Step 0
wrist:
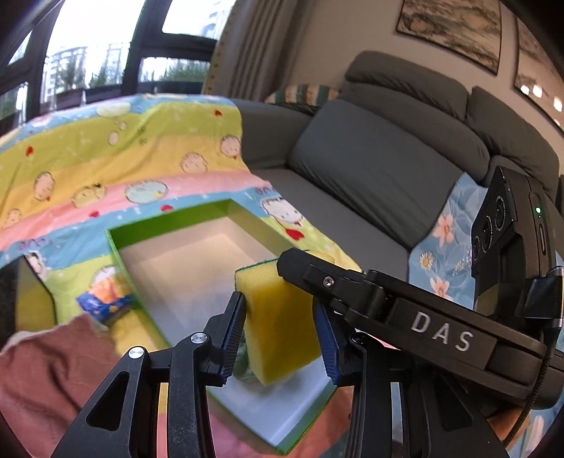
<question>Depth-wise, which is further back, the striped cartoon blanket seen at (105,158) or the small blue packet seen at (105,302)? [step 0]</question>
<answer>the striped cartoon blanket</answer>
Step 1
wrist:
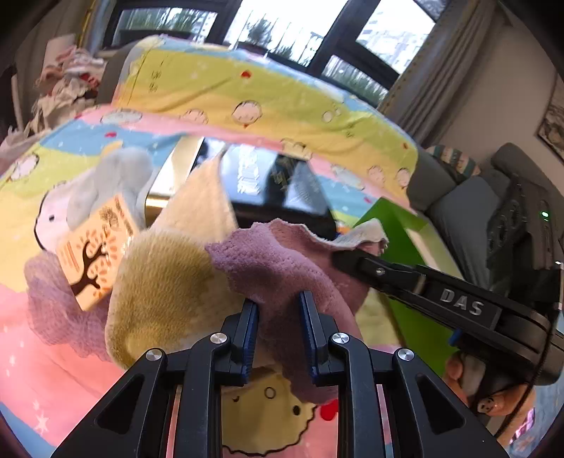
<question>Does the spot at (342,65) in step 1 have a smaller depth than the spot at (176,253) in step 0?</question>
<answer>no</answer>
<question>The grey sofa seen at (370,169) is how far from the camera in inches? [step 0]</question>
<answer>roughly 24.1 inches</answer>
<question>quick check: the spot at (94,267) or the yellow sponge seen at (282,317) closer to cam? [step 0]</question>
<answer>the yellow sponge seen at (282,317)</answer>
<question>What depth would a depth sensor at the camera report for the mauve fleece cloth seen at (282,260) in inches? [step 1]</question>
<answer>roughly 4.5 inches</answer>
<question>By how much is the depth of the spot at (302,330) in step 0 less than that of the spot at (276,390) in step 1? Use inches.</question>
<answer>1.0 inches</answer>
